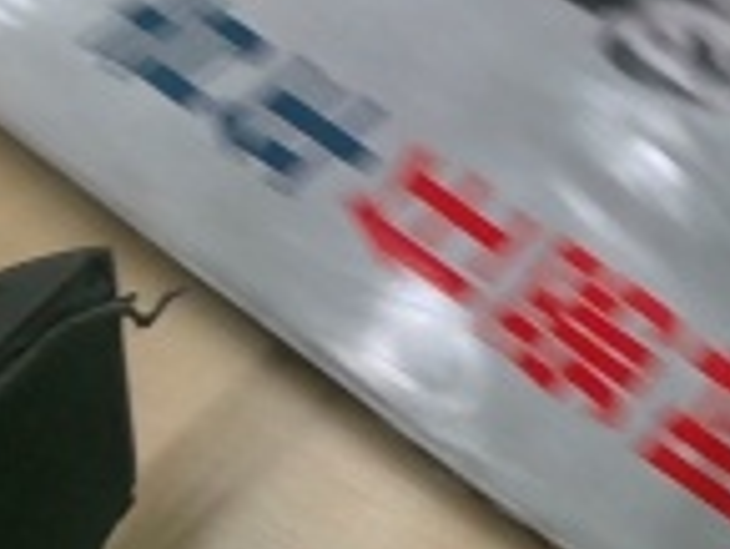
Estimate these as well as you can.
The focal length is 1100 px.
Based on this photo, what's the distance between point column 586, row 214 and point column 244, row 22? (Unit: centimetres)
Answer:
Roughly 4.8 centimetres.
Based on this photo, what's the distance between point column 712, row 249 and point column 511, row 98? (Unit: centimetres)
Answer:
Roughly 3.0 centimetres.
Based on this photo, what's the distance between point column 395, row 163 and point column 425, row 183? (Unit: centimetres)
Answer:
Roughly 0.4 centimetres.
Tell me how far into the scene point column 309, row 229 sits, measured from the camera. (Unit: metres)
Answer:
Roughly 0.119 metres.
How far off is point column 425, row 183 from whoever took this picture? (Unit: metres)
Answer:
Roughly 0.123 metres.
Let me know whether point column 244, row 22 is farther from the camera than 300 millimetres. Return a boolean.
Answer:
False
